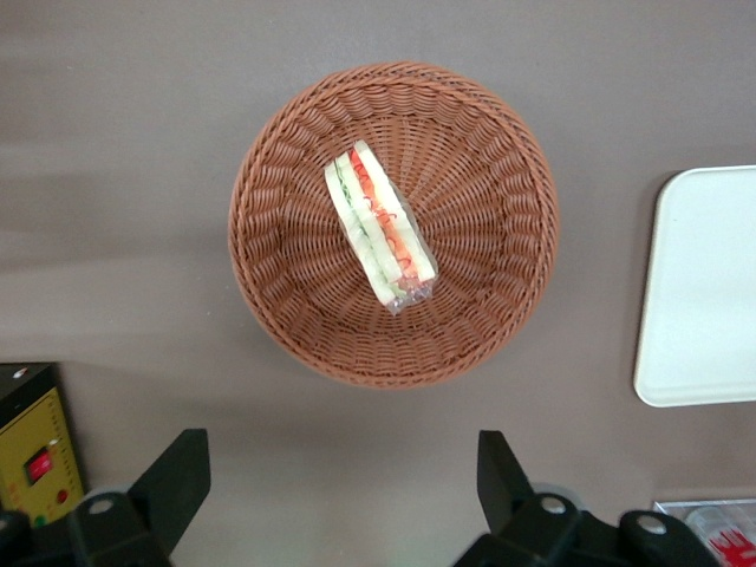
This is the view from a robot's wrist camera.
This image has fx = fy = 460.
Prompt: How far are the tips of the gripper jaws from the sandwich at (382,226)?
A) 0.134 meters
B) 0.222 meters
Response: B)

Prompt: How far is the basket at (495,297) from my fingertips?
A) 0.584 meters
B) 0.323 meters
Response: B)

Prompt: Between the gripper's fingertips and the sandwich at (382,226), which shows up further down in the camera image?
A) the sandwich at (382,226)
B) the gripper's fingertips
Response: B)

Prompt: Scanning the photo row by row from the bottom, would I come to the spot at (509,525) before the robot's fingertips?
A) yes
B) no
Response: A)

